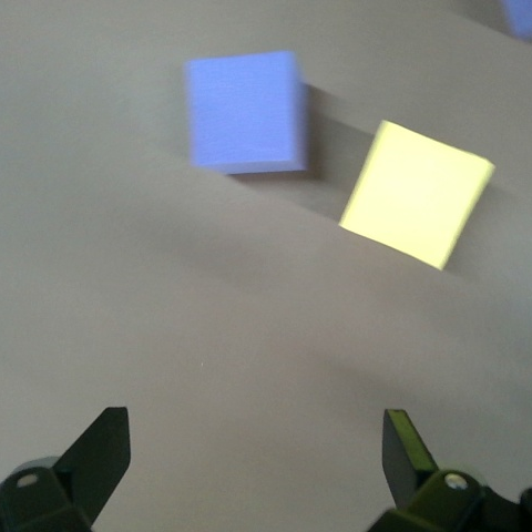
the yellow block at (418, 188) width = 6cm
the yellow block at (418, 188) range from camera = 23cm
